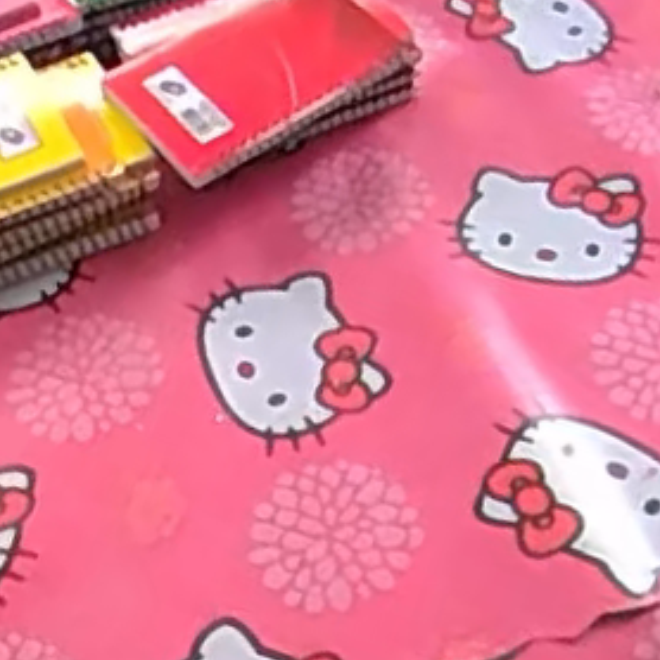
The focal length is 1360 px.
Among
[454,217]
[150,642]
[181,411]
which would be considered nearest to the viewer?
[150,642]

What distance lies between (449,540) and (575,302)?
137 mm

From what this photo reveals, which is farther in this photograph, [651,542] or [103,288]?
[103,288]

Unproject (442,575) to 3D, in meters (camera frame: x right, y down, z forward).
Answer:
(0.043, 0.095, 0.545)

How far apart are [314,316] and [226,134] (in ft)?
0.31

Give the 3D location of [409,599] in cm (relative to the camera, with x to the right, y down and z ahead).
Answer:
(3.0, 10.3, 53.9)

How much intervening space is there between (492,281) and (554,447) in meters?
0.09

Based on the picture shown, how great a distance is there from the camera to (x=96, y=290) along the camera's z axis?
624 mm

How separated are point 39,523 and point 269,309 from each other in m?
0.14

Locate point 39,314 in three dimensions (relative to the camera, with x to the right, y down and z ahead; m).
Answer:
(-0.132, -0.007, 0.615)

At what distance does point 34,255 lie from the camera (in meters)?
0.62

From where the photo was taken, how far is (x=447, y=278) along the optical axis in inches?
24.95

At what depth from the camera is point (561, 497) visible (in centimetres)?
56.3

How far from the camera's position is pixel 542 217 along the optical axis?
0.66 meters

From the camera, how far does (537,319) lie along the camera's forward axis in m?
0.62

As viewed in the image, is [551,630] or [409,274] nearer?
[551,630]

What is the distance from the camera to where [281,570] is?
0.55 meters

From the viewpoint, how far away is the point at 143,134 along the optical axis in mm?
632

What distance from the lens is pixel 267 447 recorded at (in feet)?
1.90

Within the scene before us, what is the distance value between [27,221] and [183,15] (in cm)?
14.9

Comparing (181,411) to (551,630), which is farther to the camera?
(181,411)

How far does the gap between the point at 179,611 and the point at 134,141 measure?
0.23 metres

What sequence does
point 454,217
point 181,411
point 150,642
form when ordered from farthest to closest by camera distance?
point 454,217 → point 181,411 → point 150,642
